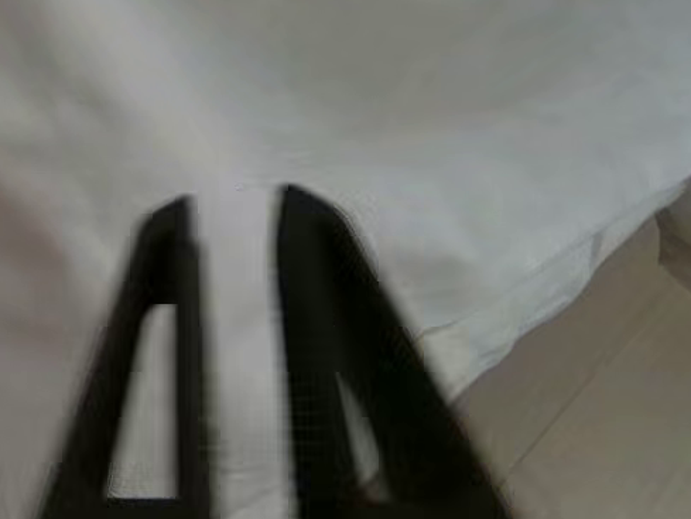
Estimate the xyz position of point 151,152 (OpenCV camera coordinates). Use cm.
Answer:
(-3.7, -2.0, 17.1)

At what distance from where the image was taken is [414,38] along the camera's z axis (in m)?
0.208

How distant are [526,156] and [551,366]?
778 mm

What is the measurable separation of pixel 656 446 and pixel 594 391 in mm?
111

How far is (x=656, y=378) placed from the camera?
1.095 meters

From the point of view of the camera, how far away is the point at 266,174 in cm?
19.8

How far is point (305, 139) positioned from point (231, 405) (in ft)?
0.197

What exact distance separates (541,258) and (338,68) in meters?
0.081

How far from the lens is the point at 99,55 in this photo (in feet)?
0.524

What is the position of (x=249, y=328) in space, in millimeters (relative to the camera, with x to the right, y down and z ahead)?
(-20, 14, 190)

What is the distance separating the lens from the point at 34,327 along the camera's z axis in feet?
0.542

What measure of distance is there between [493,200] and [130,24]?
11.4 centimetres

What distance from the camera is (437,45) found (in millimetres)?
213

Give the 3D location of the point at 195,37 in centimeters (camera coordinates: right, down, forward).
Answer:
(-2.9, -4.3, 17.5)

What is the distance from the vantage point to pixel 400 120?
0.219 m

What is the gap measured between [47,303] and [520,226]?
0.434 feet

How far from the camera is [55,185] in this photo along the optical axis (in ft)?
0.520

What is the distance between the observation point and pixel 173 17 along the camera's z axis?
17.0 cm
